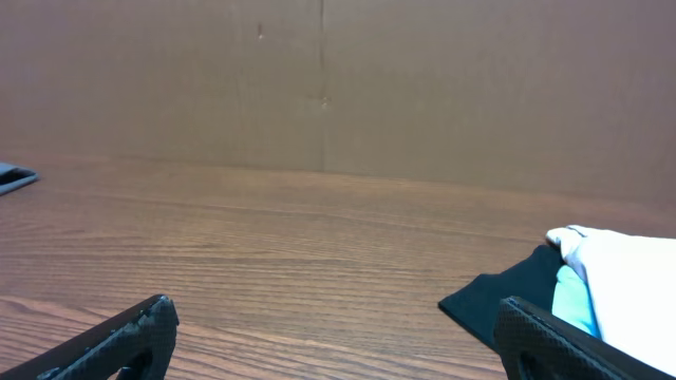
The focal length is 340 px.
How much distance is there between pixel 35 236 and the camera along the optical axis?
1.439 feet

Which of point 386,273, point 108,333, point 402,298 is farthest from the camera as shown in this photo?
point 386,273

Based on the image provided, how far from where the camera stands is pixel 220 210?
1.680ft

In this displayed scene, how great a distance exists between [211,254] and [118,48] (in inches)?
16.97

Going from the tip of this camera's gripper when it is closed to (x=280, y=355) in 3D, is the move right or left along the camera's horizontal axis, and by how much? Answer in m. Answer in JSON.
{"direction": "left", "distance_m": 0.046}

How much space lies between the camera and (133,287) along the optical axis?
1.184 feet

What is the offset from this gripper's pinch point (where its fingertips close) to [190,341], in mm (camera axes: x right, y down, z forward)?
(-128, 101, 208)

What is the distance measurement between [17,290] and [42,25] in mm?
486

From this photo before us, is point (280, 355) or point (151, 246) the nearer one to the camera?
point (280, 355)

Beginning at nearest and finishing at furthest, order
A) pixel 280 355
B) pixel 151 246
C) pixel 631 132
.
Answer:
pixel 280 355 < pixel 151 246 < pixel 631 132

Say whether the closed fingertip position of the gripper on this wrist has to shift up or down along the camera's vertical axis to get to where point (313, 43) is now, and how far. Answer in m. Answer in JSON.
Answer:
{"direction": "up", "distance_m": 0.265}

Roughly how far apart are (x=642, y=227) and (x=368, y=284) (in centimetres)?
43.0

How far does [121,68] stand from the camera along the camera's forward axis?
1.979 ft

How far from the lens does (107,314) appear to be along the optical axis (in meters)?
0.328

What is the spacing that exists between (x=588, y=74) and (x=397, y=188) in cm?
33.2

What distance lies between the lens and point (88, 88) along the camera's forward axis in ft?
2.070

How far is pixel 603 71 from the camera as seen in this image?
0.503m

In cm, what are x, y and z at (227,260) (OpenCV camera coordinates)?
(-12.7, 8.5, 40.7)

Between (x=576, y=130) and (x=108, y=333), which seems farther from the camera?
(x=576, y=130)

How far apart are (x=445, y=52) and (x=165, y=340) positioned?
542 mm

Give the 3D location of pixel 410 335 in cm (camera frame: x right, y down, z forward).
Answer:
(7.0, 13.5, 31.4)

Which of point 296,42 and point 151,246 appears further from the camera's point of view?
point 296,42

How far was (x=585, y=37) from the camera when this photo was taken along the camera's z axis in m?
0.487

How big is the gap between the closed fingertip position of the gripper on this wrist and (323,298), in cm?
27.2

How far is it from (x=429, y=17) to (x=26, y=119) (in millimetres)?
787

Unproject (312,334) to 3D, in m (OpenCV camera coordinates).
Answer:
(-0.021, 0.133, 0.313)

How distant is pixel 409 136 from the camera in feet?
1.932
